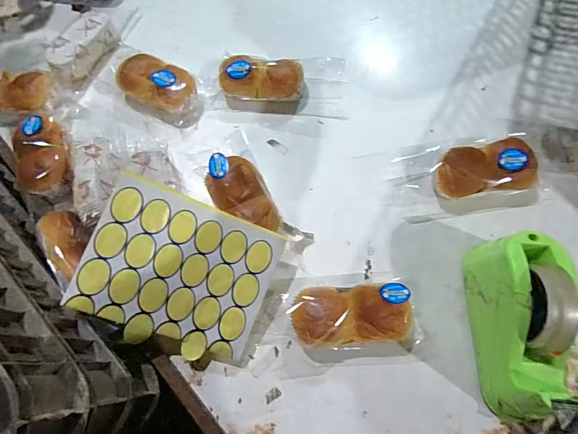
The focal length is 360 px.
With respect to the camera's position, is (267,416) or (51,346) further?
(267,416)

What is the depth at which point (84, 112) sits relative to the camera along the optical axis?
579mm

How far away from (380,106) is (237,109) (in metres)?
0.23

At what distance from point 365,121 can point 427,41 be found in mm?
202

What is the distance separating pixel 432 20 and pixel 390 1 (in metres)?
0.09

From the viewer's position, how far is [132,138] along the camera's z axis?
0.56 meters

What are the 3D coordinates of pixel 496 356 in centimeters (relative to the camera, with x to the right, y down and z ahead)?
(23.8, 16.1, 41.5)

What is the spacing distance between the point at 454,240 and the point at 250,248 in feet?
0.94

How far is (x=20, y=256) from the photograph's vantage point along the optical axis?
0.44m

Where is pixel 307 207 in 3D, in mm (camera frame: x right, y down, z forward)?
(28, -15, 535)

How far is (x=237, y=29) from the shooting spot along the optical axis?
2.154ft

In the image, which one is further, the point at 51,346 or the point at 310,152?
the point at 310,152

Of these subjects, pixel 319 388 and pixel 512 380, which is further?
pixel 319 388

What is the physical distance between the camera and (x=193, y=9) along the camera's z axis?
26.91 inches

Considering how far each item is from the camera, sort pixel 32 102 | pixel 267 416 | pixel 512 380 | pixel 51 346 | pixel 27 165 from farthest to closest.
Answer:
1. pixel 32 102
2. pixel 27 165
3. pixel 267 416
4. pixel 512 380
5. pixel 51 346

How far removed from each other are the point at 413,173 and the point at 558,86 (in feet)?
1.00

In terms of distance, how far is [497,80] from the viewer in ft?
1.99

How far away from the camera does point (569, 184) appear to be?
1.733 ft

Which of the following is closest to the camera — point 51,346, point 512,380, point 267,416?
point 51,346

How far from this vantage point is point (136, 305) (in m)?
0.43

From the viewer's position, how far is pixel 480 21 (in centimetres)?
65.1

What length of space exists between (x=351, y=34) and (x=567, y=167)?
1.345ft

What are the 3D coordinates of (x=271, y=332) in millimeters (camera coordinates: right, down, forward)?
(-23, 152, 473)
